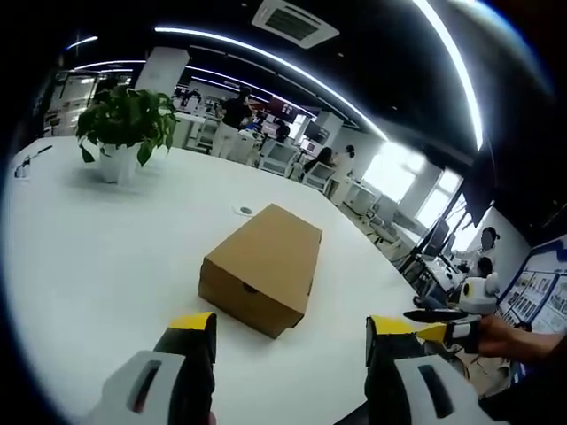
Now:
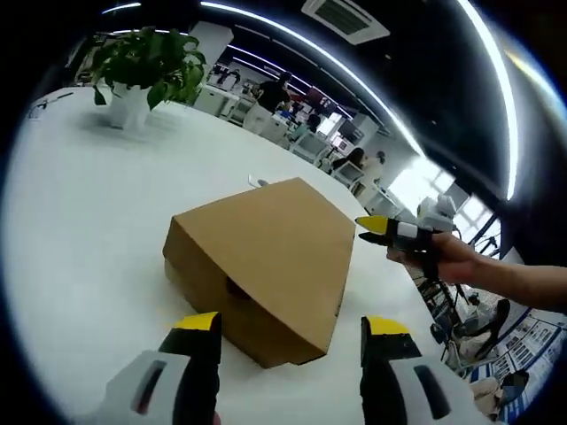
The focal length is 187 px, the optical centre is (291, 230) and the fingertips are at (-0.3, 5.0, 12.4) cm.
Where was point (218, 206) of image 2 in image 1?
[231, 243]
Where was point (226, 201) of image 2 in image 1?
[234, 237]
